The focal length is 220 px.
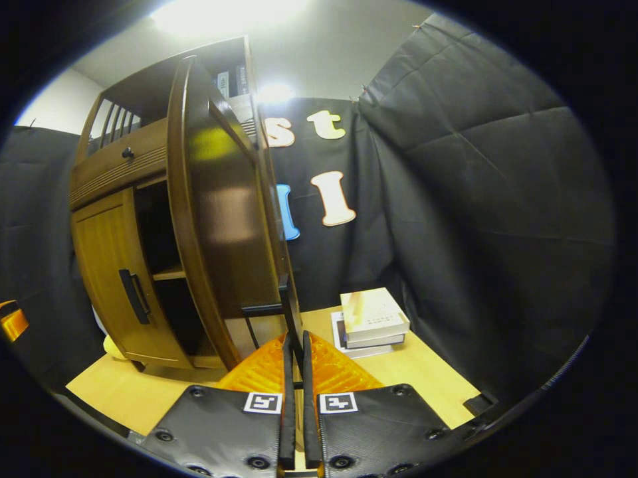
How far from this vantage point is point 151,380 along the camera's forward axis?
1.097 feet

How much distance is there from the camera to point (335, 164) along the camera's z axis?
1.168 metres

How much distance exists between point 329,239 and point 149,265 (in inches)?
35.76

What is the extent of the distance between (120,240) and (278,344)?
17.39 inches

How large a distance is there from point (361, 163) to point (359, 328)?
1.040 metres

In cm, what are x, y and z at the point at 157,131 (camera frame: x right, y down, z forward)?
(-32.9, -26.4, 29.6)

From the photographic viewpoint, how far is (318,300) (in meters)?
1.157

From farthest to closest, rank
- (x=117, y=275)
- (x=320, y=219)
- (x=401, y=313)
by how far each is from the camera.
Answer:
(x=320, y=219) → (x=401, y=313) → (x=117, y=275)

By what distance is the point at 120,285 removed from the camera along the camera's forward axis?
31.3 centimetres

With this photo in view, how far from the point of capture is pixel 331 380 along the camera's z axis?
0.077 m

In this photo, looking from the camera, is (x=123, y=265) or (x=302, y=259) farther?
(x=302, y=259)

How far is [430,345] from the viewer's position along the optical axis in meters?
0.762

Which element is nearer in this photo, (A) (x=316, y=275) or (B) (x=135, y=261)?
(B) (x=135, y=261)

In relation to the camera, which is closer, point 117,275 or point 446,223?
point 117,275

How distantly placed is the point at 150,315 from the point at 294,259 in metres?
0.823

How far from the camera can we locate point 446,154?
0.595 m

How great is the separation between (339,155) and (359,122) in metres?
0.358

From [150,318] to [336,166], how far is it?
1171mm

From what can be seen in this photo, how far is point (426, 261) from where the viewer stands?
853mm

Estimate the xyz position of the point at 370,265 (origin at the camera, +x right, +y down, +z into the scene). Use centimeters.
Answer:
(29.4, 16.7, 118.1)

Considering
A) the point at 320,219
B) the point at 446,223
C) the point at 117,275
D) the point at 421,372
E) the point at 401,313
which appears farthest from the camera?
the point at 320,219

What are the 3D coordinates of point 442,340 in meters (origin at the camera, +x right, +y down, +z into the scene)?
(0.553, 0.492, 0.722)

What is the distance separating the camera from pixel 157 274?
33.7 centimetres
